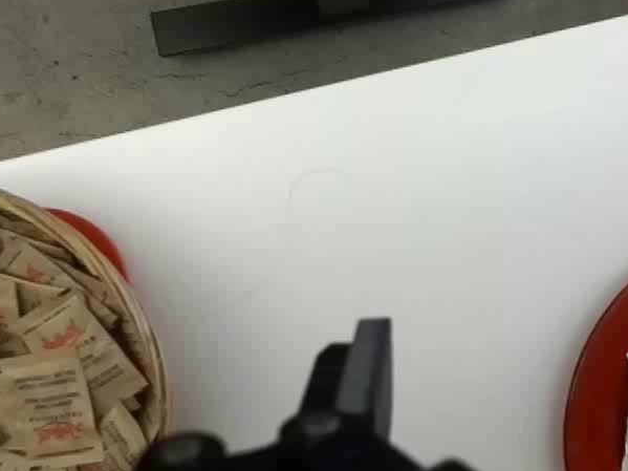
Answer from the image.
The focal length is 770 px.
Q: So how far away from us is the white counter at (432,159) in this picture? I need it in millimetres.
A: 459 millimetres
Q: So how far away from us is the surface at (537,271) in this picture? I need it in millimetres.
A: 460 millimetres
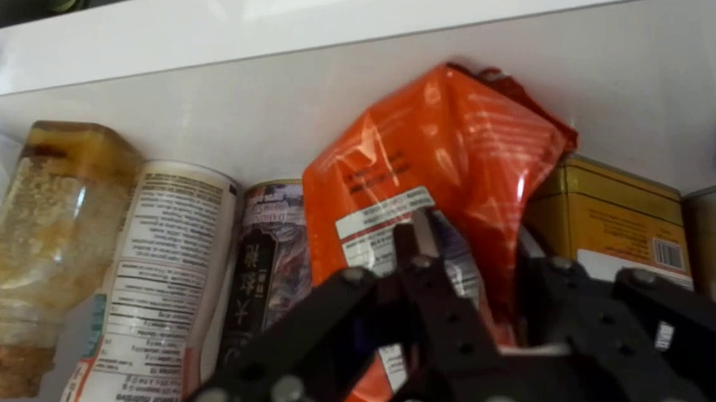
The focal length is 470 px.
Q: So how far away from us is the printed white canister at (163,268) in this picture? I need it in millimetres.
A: 238 millimetres
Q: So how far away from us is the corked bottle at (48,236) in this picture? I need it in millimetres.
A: 209 millimetres
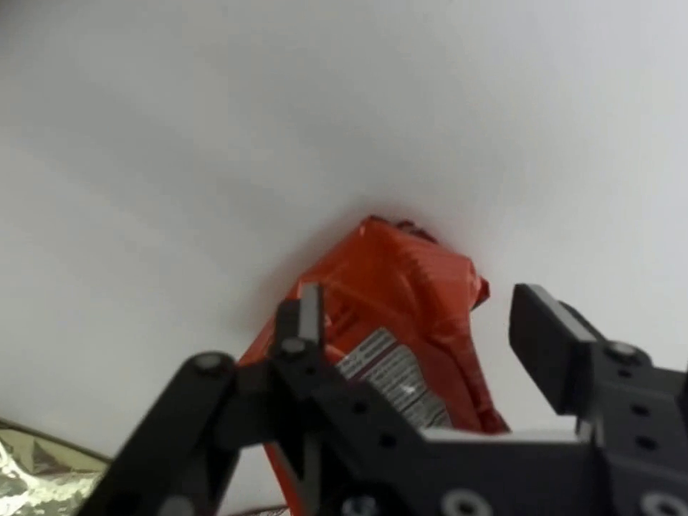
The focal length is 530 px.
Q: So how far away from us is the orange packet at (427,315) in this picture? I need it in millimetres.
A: 173 millimetres
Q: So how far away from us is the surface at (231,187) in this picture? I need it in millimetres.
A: 194 millimetres
